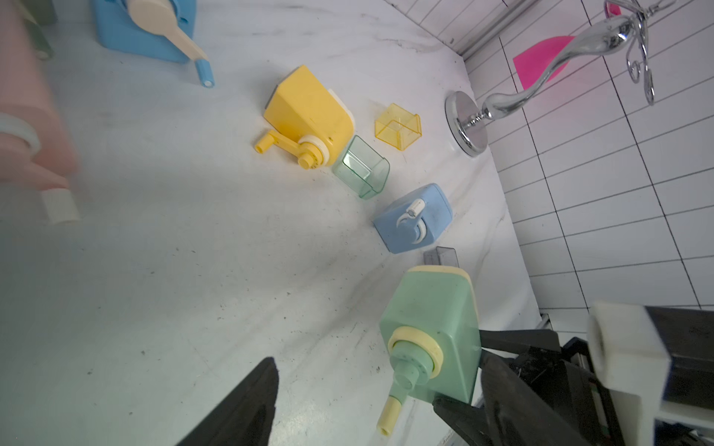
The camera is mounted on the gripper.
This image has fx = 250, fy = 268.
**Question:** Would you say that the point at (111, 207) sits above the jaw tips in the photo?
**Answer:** Yes.

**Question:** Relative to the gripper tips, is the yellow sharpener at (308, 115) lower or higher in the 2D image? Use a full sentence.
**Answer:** In the 2D image, the yellow sharpener at (308, 115) appears higher than the gripper tips.

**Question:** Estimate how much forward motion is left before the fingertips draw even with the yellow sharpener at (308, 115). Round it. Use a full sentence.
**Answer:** The approach-axis offset between the TCP and the yellow sharpener at (308, 115) is 8 inches.

